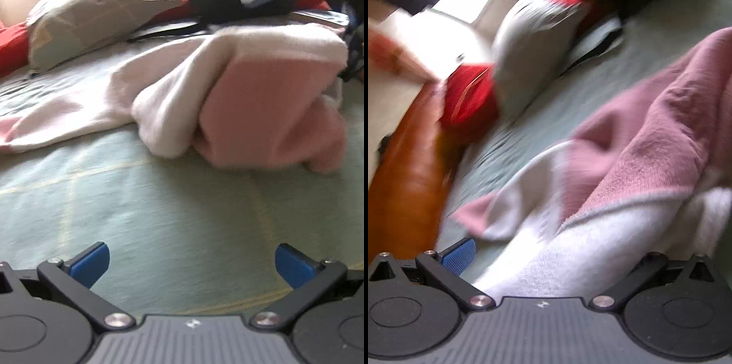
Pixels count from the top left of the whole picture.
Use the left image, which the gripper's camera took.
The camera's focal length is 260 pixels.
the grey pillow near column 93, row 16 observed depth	54.8 cm
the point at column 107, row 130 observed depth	28.8 cm
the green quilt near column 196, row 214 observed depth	19.6 cm
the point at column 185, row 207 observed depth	20.1 cm
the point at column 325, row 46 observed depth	16.2 cm
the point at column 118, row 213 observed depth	20.5 cm
